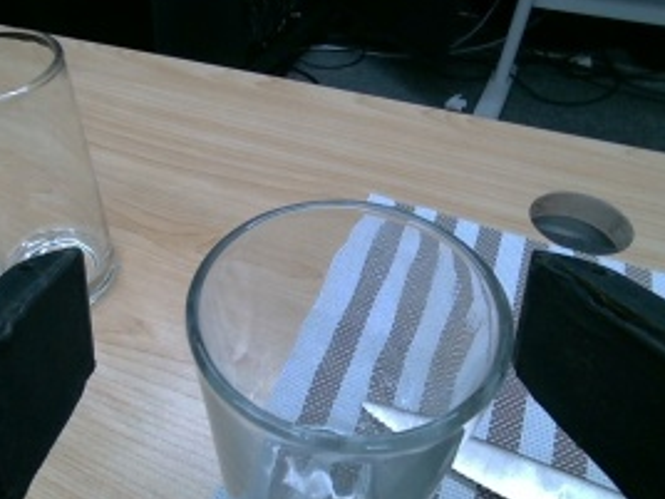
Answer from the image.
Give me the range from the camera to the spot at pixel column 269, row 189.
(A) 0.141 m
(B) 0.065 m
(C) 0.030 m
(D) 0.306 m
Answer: D
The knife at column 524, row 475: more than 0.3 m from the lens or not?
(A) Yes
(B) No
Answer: B
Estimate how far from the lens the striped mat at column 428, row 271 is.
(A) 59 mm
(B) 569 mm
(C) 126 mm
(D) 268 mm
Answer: C
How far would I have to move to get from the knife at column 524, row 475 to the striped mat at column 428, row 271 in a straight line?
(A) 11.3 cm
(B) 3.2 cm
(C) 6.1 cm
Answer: A
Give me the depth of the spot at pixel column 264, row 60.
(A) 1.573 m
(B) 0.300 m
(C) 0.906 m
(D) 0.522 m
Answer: A
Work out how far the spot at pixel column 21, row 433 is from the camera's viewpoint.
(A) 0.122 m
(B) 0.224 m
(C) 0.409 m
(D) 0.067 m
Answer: D
